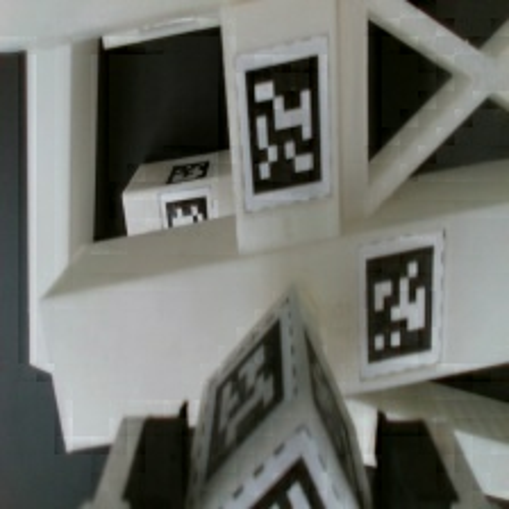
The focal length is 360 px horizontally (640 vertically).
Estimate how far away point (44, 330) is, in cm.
10.7
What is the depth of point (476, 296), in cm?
10.6
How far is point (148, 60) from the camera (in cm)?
18.7
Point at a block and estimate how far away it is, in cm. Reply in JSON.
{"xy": [178, 194], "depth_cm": 16.6}
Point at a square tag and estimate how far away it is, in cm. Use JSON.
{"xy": [401, 280], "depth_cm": 10.5}
